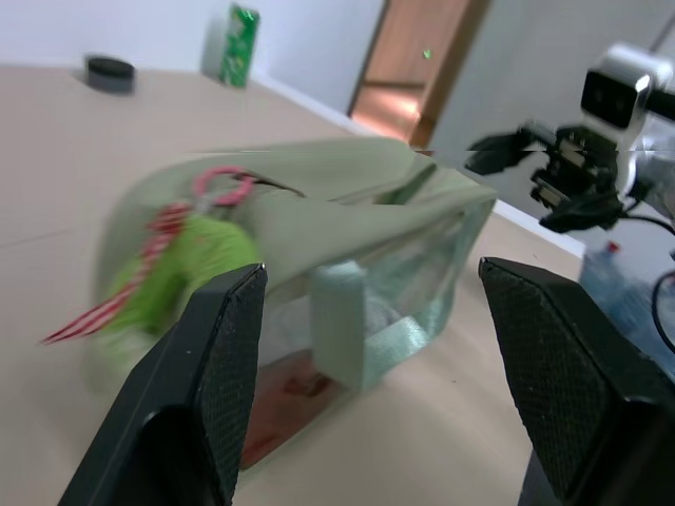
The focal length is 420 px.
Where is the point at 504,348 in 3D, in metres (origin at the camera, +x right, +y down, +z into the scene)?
(0.036, 0.021, 0.090)

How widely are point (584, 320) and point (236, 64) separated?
2.749ft

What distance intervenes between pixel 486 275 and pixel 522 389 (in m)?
0.031

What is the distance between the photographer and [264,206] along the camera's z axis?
0.175 meters

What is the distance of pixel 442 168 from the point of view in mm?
278

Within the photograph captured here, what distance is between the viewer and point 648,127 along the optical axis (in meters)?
0.307

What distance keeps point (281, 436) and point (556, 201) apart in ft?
0.919

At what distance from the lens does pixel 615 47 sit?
299mm

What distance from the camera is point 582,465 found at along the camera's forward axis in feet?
0.205

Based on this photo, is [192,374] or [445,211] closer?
[192,374]

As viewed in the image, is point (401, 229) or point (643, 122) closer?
point (401, 229)

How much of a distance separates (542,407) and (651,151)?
1.115ft

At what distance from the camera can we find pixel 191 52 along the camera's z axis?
2.579 feet

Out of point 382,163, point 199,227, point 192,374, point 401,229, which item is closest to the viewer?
point 192,374

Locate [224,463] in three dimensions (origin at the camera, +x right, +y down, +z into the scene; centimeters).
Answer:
(-1.9, 3.4, 6.7)

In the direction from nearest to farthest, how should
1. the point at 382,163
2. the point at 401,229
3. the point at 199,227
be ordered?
the point at 199,227, the point at 401,229, the point at 382,163

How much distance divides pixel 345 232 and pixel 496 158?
0.242 metres

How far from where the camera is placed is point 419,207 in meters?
0.220

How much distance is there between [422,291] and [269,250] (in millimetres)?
133

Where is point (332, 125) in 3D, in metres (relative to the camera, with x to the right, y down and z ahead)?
(-0.010, -0.251, 0.816)

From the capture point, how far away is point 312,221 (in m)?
0.175

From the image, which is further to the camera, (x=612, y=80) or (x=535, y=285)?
(x=612, y=80)

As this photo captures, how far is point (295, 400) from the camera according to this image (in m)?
0.240
